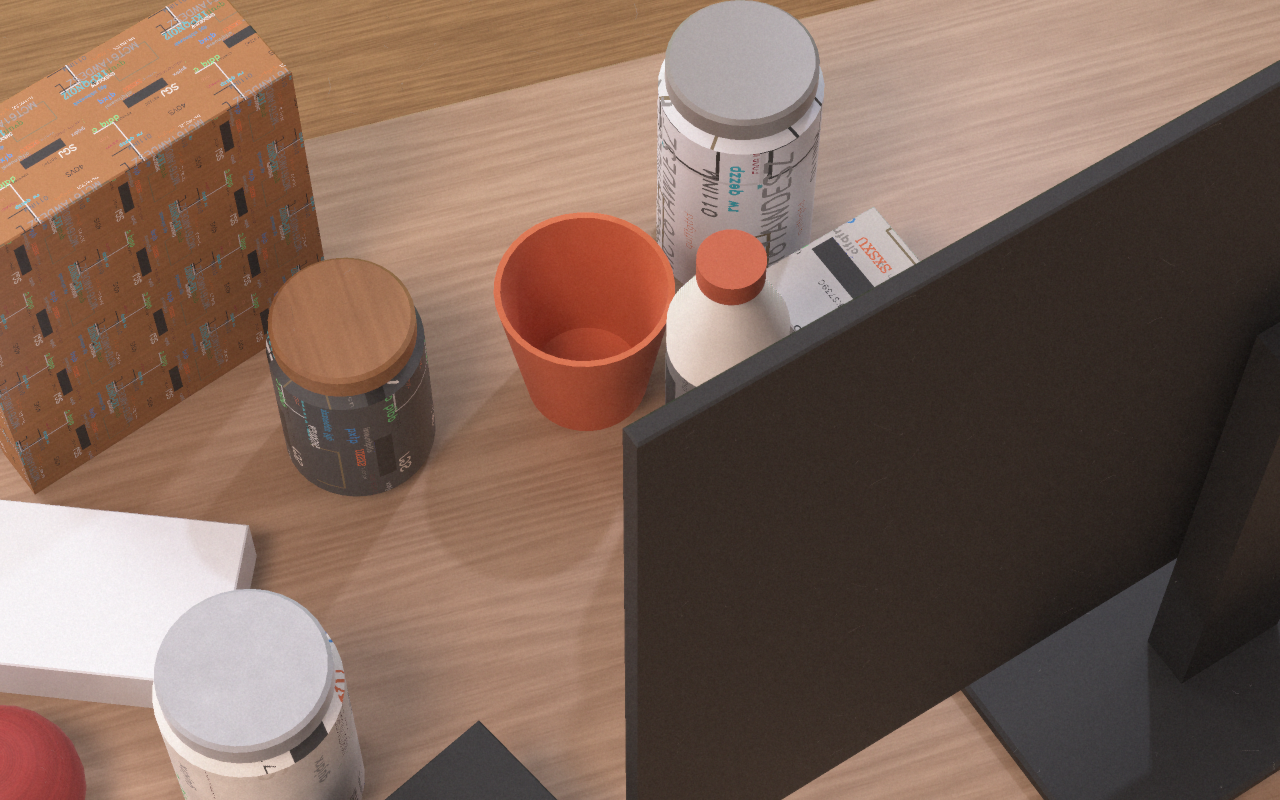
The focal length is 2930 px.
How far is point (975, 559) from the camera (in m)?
1.110
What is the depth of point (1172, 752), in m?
1.300
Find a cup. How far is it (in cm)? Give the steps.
Pixel: (584, 315)
Endpoints: (544, 415), (608, 215)
Apparent size = √((608 - 544)² + (415 - 215)²) = 210 px
Physical size ≈ 10.0 cm
Distance from the camera = focal length · physical size / apparent size = 2930 · 10.0 / 210 = 139.5 cm
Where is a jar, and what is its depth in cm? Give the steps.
Pixel: (351, 376)
Endpoints: (275, 393), (427, 360)
Apparent size = √((427 - 275)² + (393 - 360)²) = 156 px
Physical size ≈ 6.9 cm
Distance from the camera = focal length · physical size / apparent size = 2930 · 6.9 / 156 = 129.6 cm
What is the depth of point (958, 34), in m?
1.506
